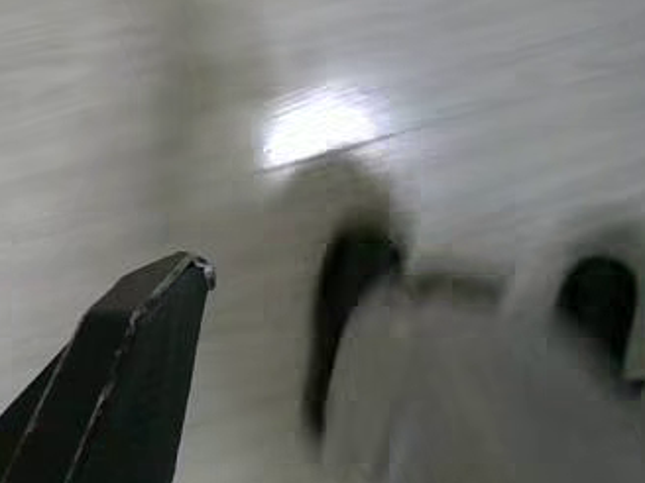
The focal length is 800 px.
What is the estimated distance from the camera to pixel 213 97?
0.63 m

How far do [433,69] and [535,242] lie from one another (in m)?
0.16

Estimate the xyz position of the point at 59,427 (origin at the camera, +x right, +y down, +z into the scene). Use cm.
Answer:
(-2.4, 1.7, 7.7)

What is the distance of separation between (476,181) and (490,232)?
0.04 metres

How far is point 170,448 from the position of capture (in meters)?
0.10

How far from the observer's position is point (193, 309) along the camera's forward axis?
0.11 meters

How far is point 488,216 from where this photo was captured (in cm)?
63.6

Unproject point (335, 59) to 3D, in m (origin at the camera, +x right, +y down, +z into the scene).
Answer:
(0.010, -0.142, 0.621)

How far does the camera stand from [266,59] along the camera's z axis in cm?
62.2

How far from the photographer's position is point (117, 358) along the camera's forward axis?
0.274ft

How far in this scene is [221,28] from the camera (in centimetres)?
61.9

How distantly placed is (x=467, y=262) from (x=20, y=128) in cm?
36.2

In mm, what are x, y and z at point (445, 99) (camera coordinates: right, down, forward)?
(97, -112, 622)

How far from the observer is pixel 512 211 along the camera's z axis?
635mm

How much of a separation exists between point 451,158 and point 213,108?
18.9cm

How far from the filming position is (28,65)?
627 mm
